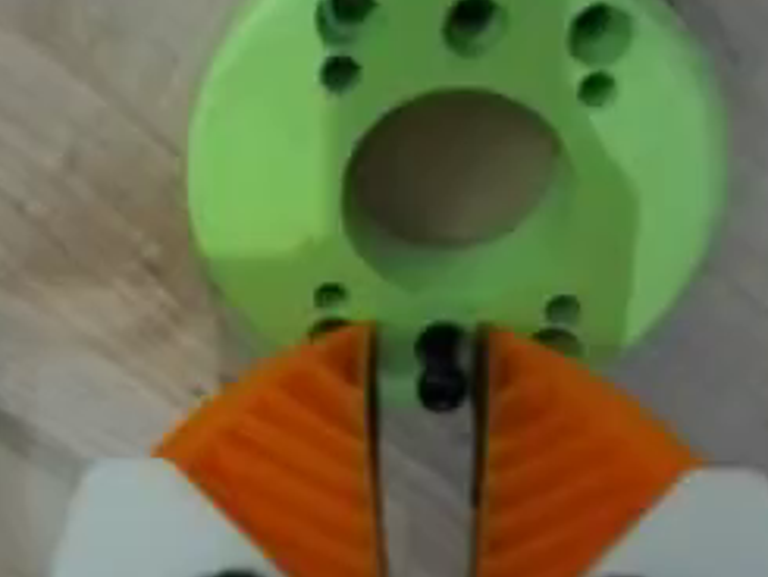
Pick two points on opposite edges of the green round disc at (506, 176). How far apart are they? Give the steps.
Real size ≈ 8.6 cm
Edge pixels: (223, 46), (698, 265)
Apparent size = √((698 − 223)² + (265 − 46)²) = 523 px
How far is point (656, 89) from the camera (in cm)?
17.8
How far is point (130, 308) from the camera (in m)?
0.220
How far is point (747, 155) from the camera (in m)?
0.206
